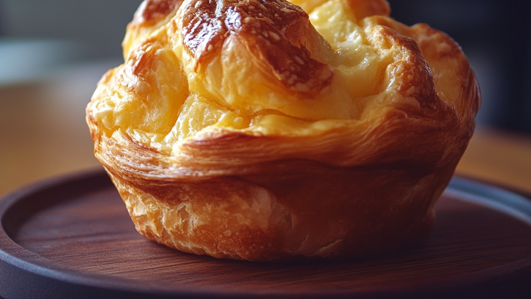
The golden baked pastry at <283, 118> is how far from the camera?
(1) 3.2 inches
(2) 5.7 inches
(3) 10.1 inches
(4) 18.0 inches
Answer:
3
